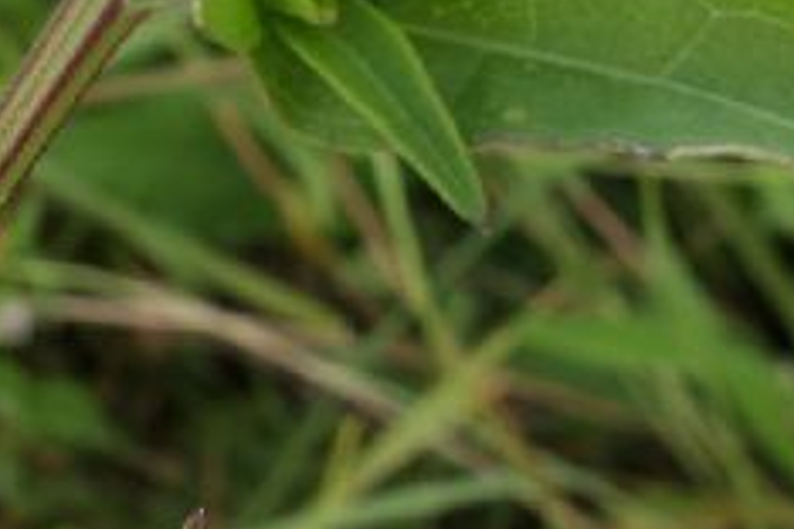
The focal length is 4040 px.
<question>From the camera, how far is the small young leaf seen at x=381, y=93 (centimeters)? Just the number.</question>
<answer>20.8</answer>
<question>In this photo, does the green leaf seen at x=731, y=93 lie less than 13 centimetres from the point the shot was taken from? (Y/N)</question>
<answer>N</answer>
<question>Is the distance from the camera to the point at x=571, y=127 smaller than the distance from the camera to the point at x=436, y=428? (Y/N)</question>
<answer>Y</answer>
